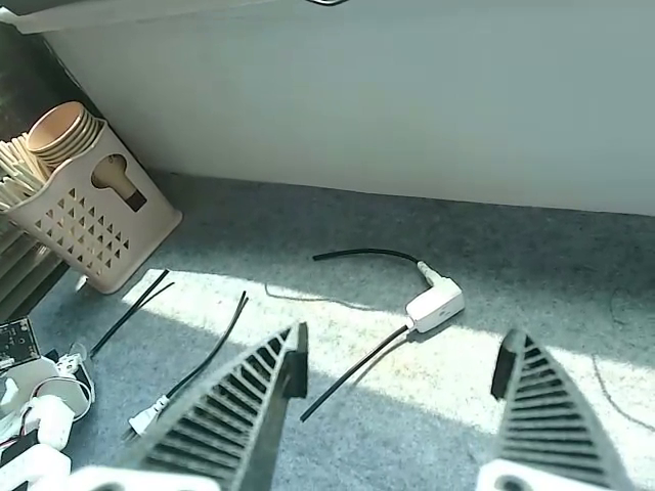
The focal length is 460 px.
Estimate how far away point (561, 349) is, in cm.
36.2
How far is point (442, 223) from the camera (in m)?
0.47
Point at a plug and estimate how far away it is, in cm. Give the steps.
Location: (437, 304)
Endpoints: (426, 331), (446, 278)
Size in pixels = √((446 − 426)² + (331 − 278)²) = 57 px
Physical size ≈ 4.9 cm
Distance from the camera = focal length × physical size ÷ size in pixels = 460 × 4.9 ÷ 57 = 39.5 cm
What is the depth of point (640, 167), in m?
0.37
